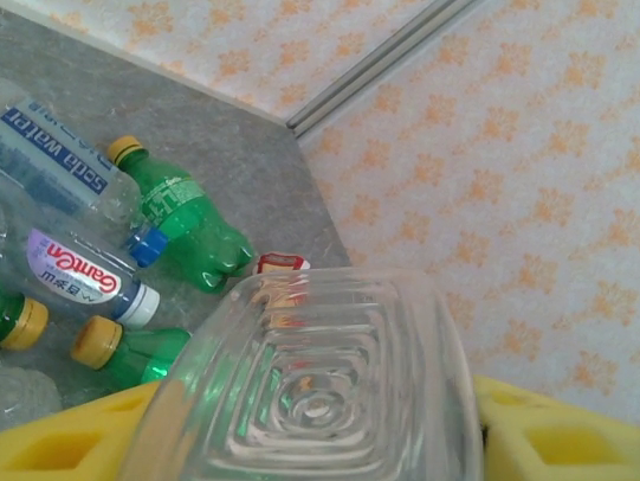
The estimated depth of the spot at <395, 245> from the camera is 29.5 inches.
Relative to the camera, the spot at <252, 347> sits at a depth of 3.6 inches.
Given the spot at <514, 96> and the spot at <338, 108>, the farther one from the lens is the spot at <338, 108>.
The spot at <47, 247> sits 11.0 inches from the camera.
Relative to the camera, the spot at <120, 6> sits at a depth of 19.9 inches.
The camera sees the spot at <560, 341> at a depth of 24.4 inches.
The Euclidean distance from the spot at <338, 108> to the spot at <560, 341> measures 19.7 inches.
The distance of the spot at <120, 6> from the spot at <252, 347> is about 21.4 inches.
